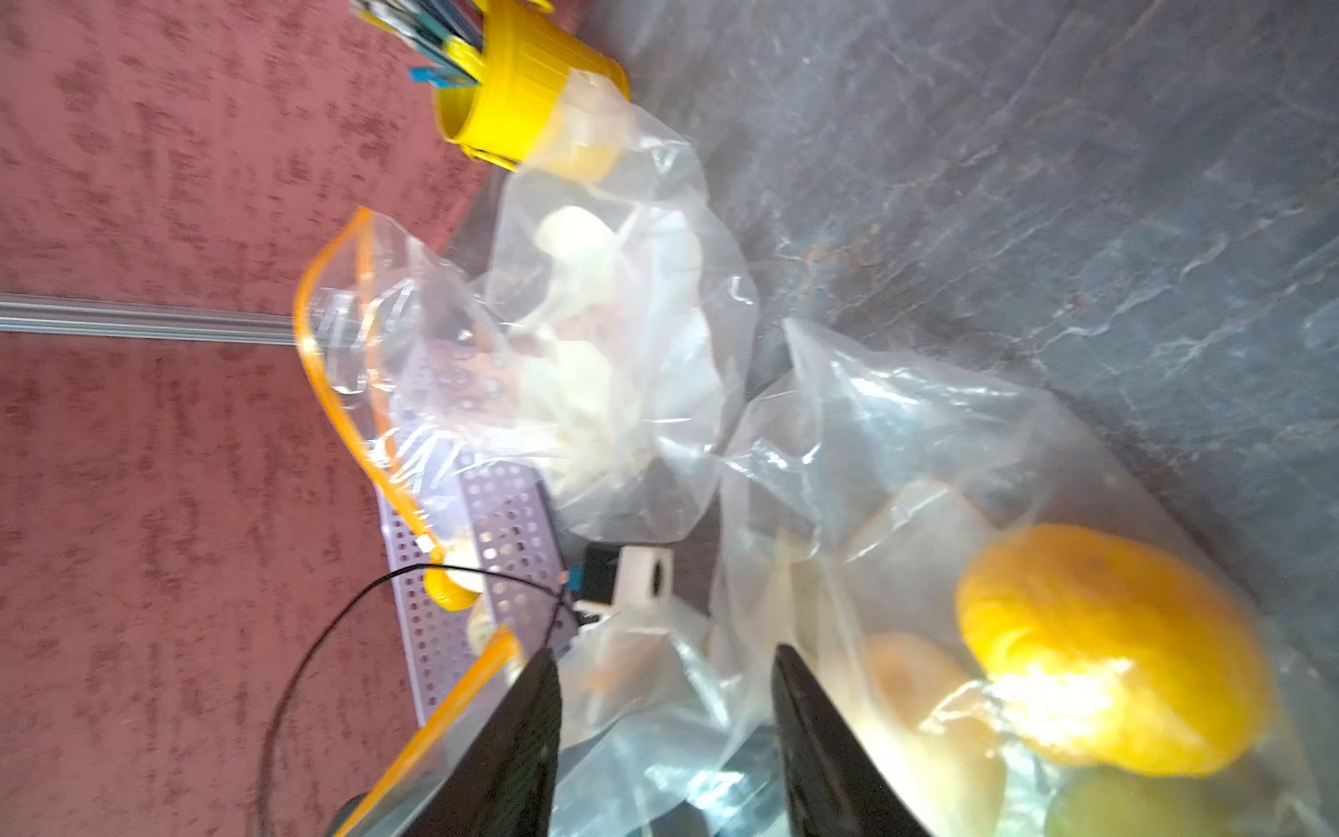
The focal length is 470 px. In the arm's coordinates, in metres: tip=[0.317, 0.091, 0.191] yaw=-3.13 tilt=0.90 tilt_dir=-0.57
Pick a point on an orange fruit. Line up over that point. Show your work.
Orange fruit: at (1113, 643)
Spot straight below the gripper: (949, 524)
Offset right in the image ≈ 0.059 m
Offset up in the image ≈ -0.012 m
Image right, in the arm's axes = (cos(yaw), sin(yaw)) = (cos(-3.13), sin(-3.13)) = (-1.000, -0.012)
Image up, in the arm's axes = (-sin(yaw), cos(yaw)) = (0.012, -1.000)
Move = offset right × image right + offset up × image up = 0.059 × (-1.000, -0.012) + (-0.012) × (0.012, -1.000) = (-0.059, 0.011) m
Goal = tip + move = (0.317, 0.091) + (-0.059, 0.011) = (0.258, 0.102) m
Length of the move = √((-0.059)² + 0.011²) = 0.060 m
Lined up before moving (within 0.02 m)? 0.060 ≥ 0.02, so no
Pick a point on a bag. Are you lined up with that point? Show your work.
Bag: at (1062, 684)
Spot straight below the gripper: (949, 524)
Offset right in the image ≈ 0.049 m
Offset up in the image ≈ -0.025 m
Image right, in the arm's axes = (cos(yaw), sin(yaw)) = (cos(-3.13), sin(-3.13)) = (-1.000, -0.012)
Image up, in the arm's axes = (-sin(yaw), cos(yaw)) = (0.012, -1.000)
Move = offset right × image right + offset up × image up = 0.049 × (-1.000, -0.012) + (-0.025) × (0.012, -1.000) = (-0.049, 0.024) m
Goal = tip + move = (0.317, 0.091) + (-0.049, 0.024) = (0.268, 0.115) m
Length of the move = √((-0.049)² + 0.024²) = 0.055 m
Lined up (within 0.02 m)? 0.055 ≥ 0.02, so no
